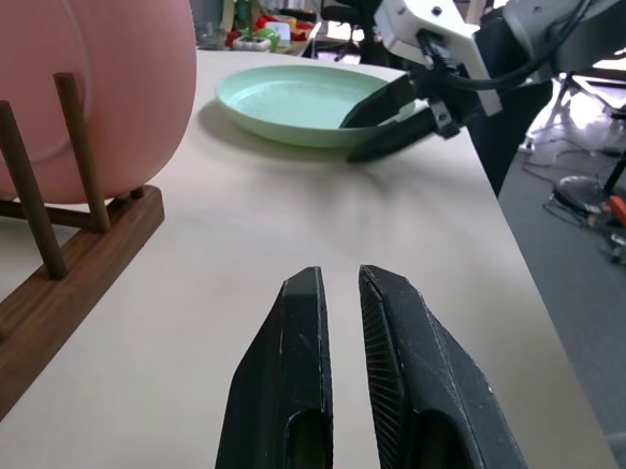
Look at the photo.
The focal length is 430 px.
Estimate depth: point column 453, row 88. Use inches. 12
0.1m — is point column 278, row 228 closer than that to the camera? no
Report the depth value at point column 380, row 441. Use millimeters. 73
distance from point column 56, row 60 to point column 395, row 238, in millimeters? 216
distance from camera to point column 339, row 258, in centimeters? 27
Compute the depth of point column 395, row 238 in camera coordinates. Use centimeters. 29
